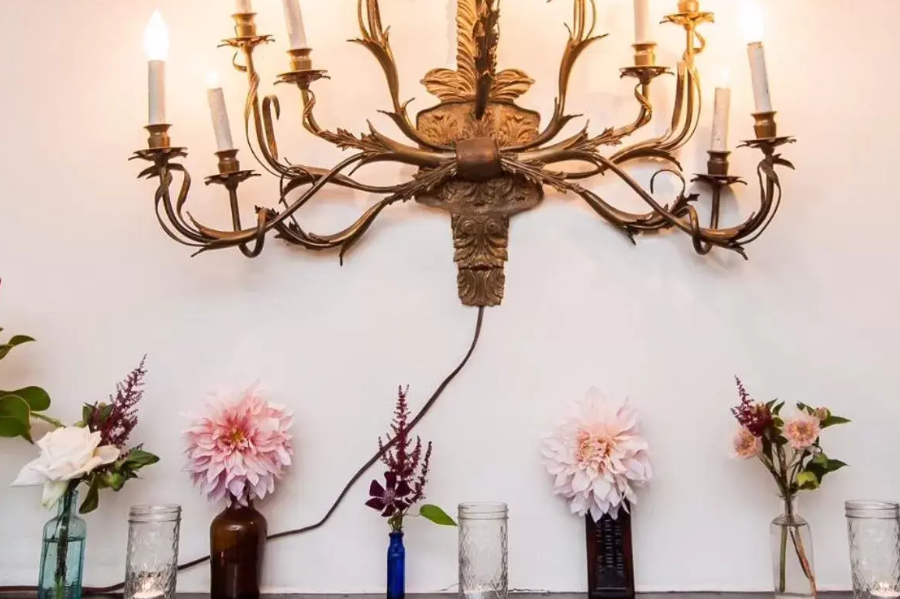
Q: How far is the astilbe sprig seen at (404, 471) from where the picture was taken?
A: 134 cm
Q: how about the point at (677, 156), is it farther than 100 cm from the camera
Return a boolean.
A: true
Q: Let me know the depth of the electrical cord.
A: 143 cm
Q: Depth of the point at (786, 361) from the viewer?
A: 146 cm
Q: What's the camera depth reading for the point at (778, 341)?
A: 147 cm
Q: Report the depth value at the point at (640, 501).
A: 143 cm
